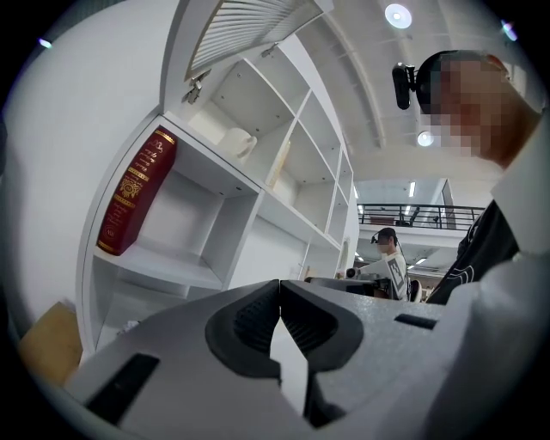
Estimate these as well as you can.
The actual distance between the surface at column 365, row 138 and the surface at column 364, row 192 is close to 83.7 in.
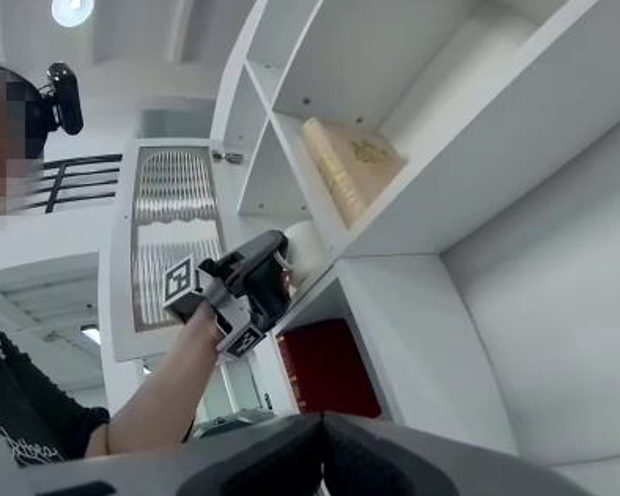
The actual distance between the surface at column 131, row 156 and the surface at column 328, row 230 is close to 25.7 in.
